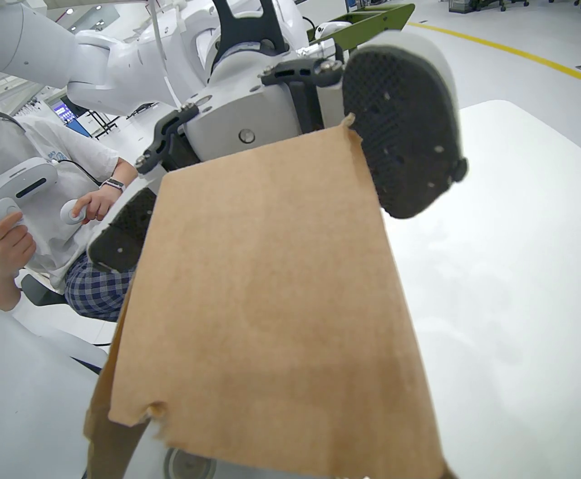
- the spot at (139, 197) or the spot at (43, 269) in front: The spot at (139, 197).
- closer to viewer the spot at (485, 229) vs the spot at (144, 46): The spot at (144, 46).
- nearer to lens (the spot at (80, 227) / the spot at (480, 89)): The spot at (80, 227).
- measured depth of the spot at (221, 21): 127 millimeters.
